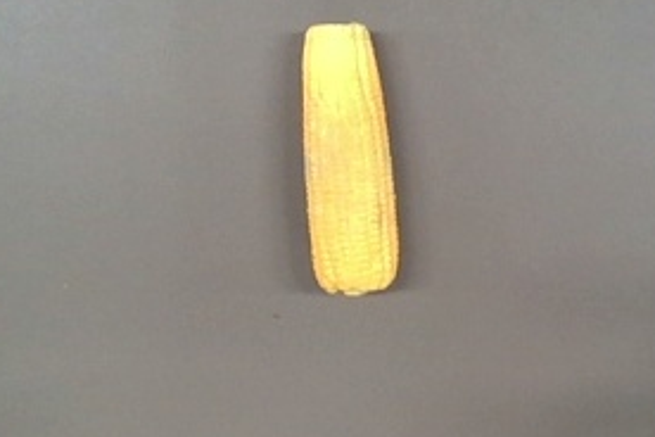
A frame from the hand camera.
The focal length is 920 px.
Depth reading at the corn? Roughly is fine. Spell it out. fifty-two centimetres
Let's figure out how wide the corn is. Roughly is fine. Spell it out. five centimetres
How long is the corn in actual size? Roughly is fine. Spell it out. fifteen centimetres
